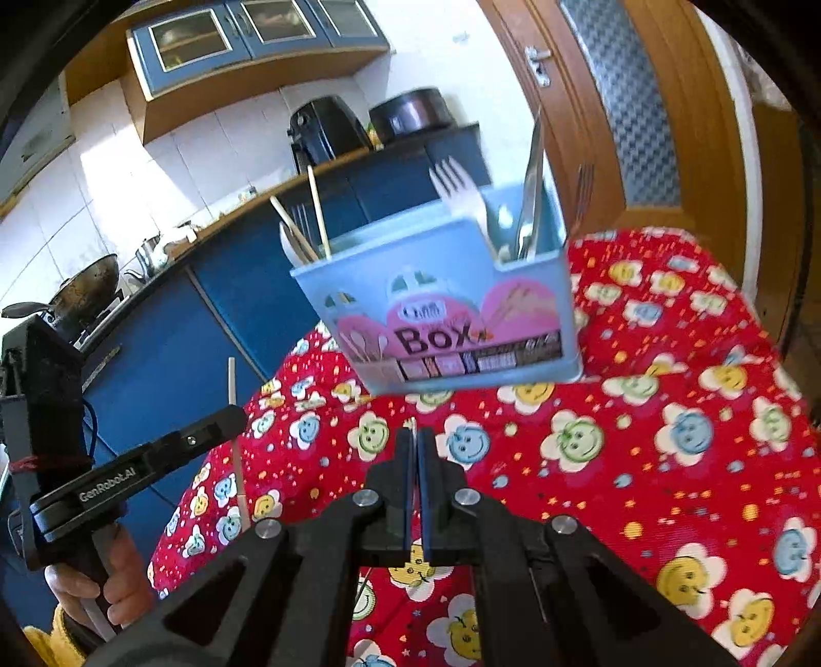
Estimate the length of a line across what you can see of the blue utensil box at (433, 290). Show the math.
True size ≈ 14.3 cm
Opposite edges: (427, 204), (442, 390)
Size in pixels = sqrt((442 - 427)^2 + (390 - 204)^2) = 187 px
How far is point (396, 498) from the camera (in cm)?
8.1
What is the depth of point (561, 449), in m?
0.168
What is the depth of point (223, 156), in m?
0.848
